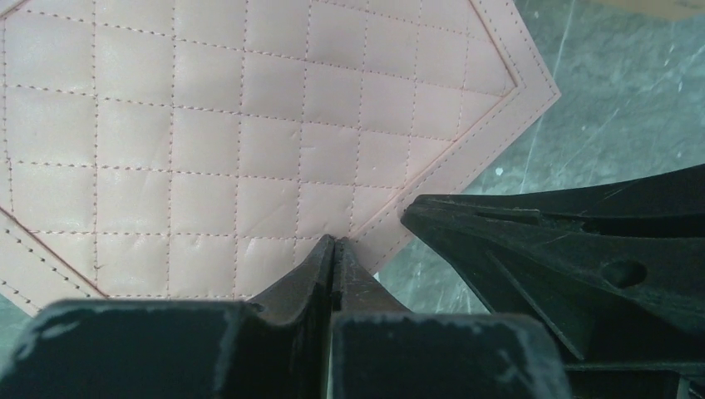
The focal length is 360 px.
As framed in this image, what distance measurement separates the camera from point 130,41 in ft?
0.39

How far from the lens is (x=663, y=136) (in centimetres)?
34.8

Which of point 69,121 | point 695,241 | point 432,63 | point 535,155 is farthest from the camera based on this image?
point 535,155

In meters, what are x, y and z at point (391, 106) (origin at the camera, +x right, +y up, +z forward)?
(0.016, 0.039, 0.147)

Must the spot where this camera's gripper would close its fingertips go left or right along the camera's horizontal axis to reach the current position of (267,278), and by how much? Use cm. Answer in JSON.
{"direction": "left", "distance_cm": 2.7}

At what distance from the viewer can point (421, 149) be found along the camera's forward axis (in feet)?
0.50

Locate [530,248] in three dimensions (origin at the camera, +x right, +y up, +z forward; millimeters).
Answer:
(53, -14, 106)

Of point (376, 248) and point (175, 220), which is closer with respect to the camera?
point (175, 220)

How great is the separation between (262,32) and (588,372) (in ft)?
0.53

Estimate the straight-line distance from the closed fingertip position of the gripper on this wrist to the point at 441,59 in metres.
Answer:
0.09

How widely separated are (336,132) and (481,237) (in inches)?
2.64

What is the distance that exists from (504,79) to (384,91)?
5.9 cm

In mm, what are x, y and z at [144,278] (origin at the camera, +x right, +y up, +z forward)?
(-75, -28, 129)

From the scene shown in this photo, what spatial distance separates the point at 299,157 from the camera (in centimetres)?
13.9

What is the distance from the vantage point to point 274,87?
0.13m

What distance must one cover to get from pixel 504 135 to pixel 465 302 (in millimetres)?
177

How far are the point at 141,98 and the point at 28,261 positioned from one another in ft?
0.21

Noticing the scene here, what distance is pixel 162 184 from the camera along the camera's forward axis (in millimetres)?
126

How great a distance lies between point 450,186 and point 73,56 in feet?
0.48

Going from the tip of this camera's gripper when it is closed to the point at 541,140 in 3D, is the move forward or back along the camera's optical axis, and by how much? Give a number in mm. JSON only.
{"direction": "forward", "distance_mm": 154}

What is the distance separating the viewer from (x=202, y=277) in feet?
0.44

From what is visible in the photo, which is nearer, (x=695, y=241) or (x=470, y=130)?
(x=695, y=241)

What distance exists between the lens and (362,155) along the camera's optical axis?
147 mm

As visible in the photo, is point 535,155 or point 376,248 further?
point 535,155

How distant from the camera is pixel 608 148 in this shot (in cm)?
32.7

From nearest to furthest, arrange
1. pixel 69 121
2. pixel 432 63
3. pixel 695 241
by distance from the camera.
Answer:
pixel 695 241, pixel 69 121, pixel 432 63

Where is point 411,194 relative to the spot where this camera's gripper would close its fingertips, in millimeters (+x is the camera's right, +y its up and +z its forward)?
(32, 20, 5)
